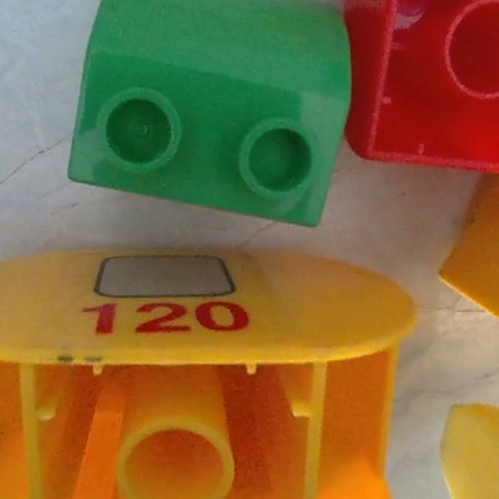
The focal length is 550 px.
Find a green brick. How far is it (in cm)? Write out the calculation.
Location: (208, 89)
Edge pixels: (84, 65), (346, 116)
Size in pixels = √((346 − 84)² + (116 − 65)²) = 267 px
Real size ≈ 3.1 cm
Distance from the camera = focal length × real size / size in pixels = 550 × 3.1 / 267 = 6.4 cm
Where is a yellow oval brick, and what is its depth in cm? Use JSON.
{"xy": [168, 311], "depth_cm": 6.6}
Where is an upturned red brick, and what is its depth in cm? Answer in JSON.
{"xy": [494, 35], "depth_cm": 7.1}
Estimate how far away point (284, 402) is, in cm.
6.6
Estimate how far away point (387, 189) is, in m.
0.096
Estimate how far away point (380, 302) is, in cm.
7.1
